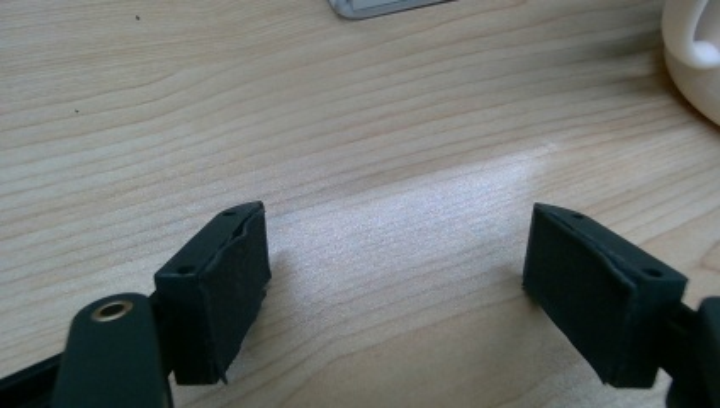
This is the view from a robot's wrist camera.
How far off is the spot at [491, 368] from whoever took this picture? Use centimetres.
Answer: About 9.4 centimetres
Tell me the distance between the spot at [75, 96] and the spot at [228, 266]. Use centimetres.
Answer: About 12.1 centimetres
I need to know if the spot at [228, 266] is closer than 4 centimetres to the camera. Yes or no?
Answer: No
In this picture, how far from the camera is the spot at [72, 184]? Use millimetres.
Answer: About 120 millimetres
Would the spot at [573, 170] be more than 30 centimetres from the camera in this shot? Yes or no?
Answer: No
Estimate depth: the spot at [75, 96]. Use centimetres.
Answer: About 13.9 centimetres
